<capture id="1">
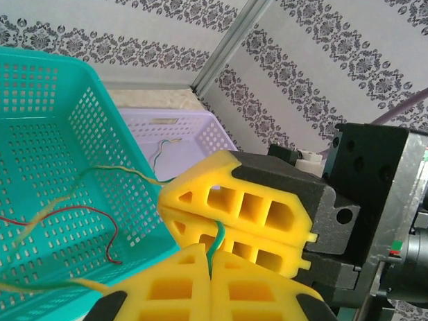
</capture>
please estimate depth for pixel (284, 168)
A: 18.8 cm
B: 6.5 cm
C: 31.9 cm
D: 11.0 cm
D: 11.0 cm
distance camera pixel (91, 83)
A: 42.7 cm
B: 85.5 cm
A: 42.7 cm
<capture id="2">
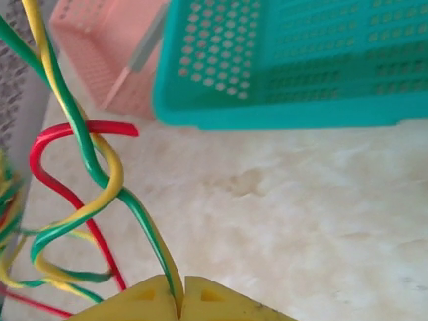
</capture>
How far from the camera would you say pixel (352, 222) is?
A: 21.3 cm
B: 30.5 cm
B: 30.5 cm
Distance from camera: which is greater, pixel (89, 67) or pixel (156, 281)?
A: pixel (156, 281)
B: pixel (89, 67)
B: pixel (89, 67)
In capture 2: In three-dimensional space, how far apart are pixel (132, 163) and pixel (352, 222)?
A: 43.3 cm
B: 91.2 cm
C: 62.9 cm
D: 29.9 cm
D: 29.9 cm
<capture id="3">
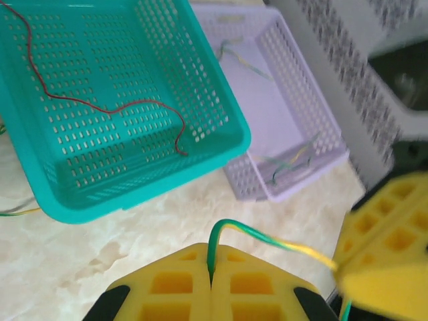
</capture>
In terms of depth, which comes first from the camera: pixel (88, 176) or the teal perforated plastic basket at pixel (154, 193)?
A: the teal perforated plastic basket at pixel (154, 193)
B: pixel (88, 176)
A: the teal perforated plastic basket at pixel (154, 193)
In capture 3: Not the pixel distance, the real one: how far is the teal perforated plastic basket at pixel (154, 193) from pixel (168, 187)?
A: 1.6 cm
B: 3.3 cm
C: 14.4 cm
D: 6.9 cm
A: 1.6 cm
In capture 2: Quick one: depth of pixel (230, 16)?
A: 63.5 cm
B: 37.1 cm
B: 37.1 cm
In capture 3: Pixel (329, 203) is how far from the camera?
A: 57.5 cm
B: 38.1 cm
A: 57.5 cm
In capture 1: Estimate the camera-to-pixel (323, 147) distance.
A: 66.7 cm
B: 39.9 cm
A: 66.7 cm
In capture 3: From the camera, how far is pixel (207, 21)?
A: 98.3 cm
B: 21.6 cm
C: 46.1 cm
C: 46.1 cm
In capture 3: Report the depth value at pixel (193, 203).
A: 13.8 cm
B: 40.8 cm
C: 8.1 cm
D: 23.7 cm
B: 40.8 cm
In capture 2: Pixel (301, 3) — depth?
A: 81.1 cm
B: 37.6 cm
B: 37.6 cm
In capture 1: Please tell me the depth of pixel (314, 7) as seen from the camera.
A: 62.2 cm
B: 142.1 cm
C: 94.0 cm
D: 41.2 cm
A: 62.2 cm
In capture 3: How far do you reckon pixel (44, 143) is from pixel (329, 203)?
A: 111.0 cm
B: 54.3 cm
B: 54.3 cm
